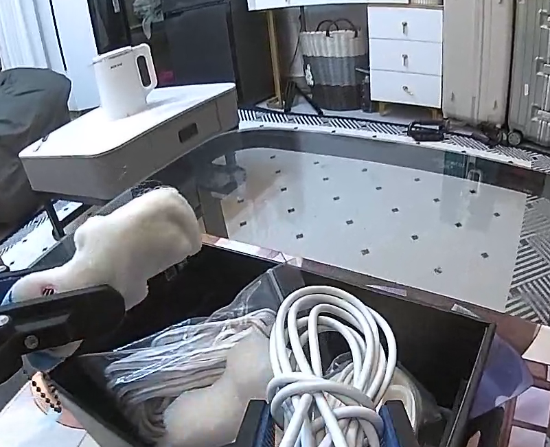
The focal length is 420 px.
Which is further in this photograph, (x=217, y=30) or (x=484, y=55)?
(x=217, y=30)

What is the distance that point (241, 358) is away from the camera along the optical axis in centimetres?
16.8

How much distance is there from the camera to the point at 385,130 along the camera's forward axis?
182.6cm

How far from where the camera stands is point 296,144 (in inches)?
23.37

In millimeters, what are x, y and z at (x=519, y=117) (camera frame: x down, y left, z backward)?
(-507, -1018, -1565)

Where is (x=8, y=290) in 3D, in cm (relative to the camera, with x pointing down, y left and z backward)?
(2.1, 11.0, -14.6)

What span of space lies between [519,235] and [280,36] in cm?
222.9

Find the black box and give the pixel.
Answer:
(470, 344)

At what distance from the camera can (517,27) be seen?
1389mm

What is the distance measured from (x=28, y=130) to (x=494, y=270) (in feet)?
5.934

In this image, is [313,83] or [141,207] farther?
[313,83]

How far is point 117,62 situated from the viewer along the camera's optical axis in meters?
1.195

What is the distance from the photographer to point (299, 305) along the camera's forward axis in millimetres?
148

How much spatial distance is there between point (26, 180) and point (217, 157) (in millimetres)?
1355

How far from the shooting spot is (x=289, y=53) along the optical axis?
2365 millimetres

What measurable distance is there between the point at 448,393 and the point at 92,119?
1.472 meters

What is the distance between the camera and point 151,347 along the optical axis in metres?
0.198
